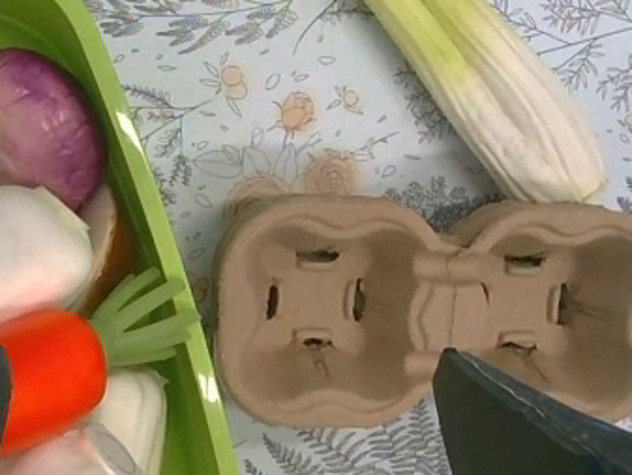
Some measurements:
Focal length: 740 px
How far would I have to move to get from pixel 229,117 to pixel 447,59 in a straight line?
Options: 11.1 cm | 49.6 cm | 23.4 cm
11.1 cm
Tell me the distance from the camera to pixel 229,117.
Options: 74.8 cm | 38.0 cm | 19.3 cm
38.0 cm
Answer this for the image: pixel 447,59 closer to the camera than pixel 587,423?
Options: Yes | No
No
how far is it pixel 569,136 to pixel 443,62
Options: 14.9 cm | 7.2 cm | 3.5 cm
7.2 cm
How far is pixel 443,62 from me, looking through this camera?
Options: 37.2 cm | 25.6 cm
37.2 cm
Depth to pixel 569,136, please.
Options: 19.4 cm | 38.0 cm
38.0 cm
How far into the scene is pixel 593,149, counting from the camera?
Options: 56.4 cm | 81.6 cm | 39.0 cm | 118.1 cm
39.0 cm
How far off is pixel 210,194 from whoever took this picture?
Options: 38.2 cm | 23.0 cm
38.2 cm
